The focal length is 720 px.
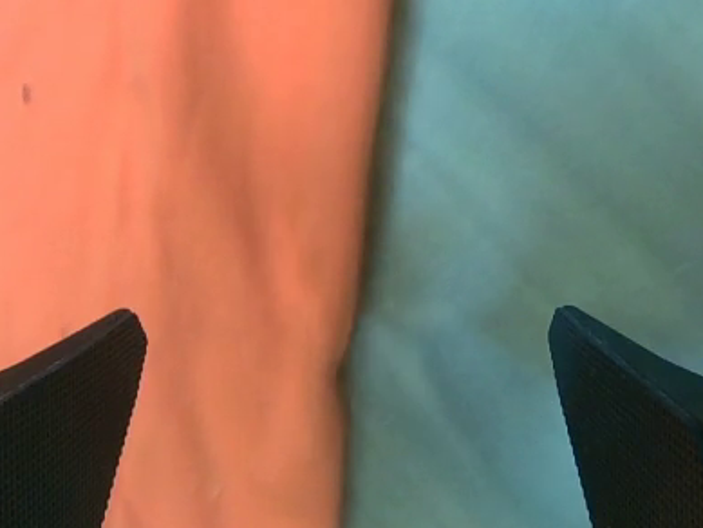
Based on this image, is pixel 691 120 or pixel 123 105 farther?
pixel 123 105

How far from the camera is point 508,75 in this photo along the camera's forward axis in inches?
6.55

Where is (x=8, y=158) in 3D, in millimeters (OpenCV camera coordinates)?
(-114, -35, 236)

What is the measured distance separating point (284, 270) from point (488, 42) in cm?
8.1

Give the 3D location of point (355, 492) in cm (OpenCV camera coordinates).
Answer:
(0.1, 6.7, 21.3)

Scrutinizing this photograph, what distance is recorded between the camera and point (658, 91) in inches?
6.08

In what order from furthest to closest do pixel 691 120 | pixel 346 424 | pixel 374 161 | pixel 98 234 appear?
pixel 98 234 → pixel 346 424 → pixel 374 161 → pixel 691 120

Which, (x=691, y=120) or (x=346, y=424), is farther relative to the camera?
(x=346, y=424)

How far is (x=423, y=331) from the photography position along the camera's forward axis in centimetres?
19.2

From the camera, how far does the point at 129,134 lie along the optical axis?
0.214 meters

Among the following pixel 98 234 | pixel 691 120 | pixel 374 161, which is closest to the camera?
pixel 691 120

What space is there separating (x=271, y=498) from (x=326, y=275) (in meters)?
0.076

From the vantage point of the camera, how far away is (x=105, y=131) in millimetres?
217

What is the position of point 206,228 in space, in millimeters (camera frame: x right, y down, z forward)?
(-42, -10, 210)

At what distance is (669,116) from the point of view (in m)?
0.155

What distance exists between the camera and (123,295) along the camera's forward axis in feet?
0.756

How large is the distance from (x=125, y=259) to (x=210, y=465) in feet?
0.230

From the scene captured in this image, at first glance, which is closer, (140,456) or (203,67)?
(203,67)

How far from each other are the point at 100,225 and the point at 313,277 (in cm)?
7.8

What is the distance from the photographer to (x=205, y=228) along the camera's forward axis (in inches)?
8.30

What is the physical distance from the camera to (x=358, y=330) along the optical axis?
0.654ft

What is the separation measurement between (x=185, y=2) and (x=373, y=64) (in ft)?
0.197

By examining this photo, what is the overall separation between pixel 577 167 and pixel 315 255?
72 millimetres
